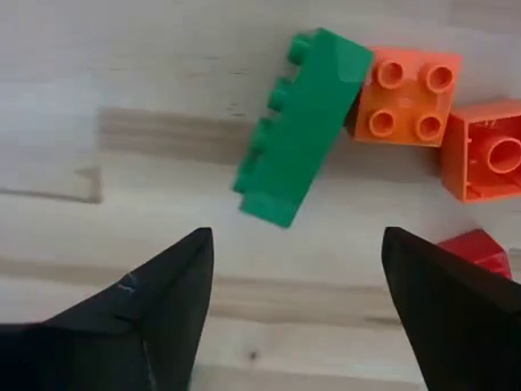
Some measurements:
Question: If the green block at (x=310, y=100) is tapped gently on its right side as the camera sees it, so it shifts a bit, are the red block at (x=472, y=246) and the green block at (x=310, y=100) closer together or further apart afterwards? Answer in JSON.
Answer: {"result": "further apart"}

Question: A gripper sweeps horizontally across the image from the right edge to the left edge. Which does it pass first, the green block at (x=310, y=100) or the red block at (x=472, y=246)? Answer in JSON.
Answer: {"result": "the red block"}

